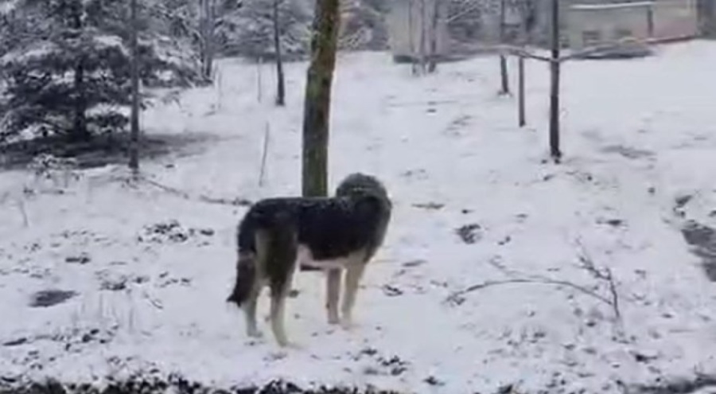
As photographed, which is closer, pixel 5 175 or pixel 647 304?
pixel 647 304

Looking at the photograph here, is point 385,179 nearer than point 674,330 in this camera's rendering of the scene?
No

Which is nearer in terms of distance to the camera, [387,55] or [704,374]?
[704,374]

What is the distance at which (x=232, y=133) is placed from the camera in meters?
18.6

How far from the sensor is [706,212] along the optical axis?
11.3 m

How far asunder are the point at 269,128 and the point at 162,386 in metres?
12.3

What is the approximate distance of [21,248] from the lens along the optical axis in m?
10.1

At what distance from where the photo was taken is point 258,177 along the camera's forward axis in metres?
13.7

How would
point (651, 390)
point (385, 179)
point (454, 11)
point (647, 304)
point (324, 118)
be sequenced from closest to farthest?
point (651, 390)
point (647, 304)
point (324, 118)
point (385, 179)
point (454, 11)

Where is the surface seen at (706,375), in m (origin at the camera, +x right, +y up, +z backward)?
(2.04, -1.04, -6.64)

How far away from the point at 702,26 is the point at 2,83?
23.8 m

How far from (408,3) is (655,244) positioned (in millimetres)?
23789

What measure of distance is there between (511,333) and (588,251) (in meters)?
2.30

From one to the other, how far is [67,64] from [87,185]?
3.16 metres

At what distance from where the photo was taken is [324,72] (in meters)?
9.99

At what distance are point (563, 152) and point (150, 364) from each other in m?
9.51

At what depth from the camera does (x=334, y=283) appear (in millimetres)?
7461

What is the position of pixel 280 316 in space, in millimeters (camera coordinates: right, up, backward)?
(-478, -735, -7016)

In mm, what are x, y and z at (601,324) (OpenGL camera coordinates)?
(1597, -834, -7461)

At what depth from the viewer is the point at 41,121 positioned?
1625 cm

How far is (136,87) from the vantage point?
13.8 metres

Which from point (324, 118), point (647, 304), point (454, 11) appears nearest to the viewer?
point (647, 304)

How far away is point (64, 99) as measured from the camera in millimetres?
15922
